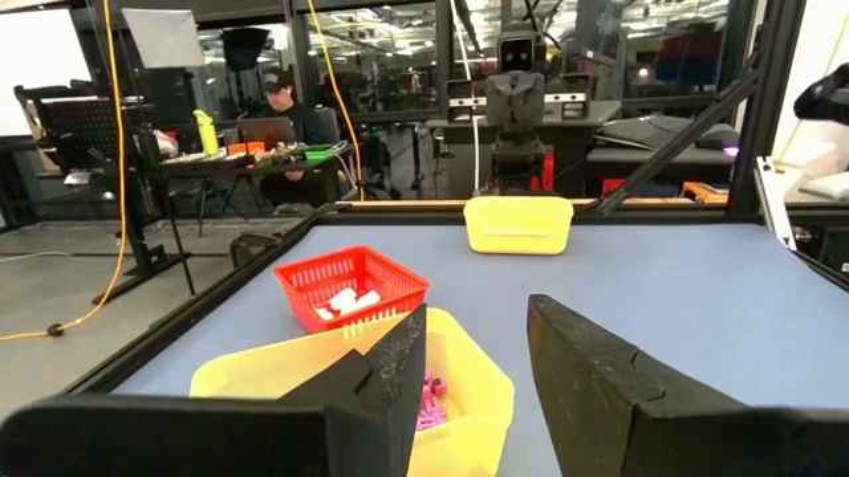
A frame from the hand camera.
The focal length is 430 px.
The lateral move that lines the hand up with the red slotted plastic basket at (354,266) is 10.1 centimetres left.
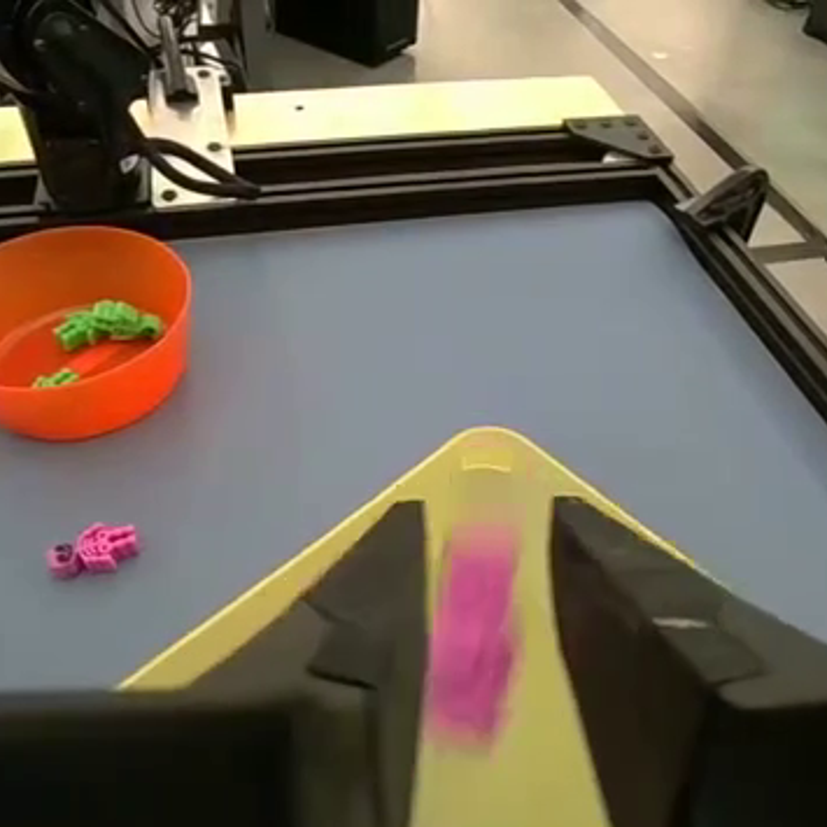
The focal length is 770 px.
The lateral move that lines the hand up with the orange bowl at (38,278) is 20.4 centimetres left.
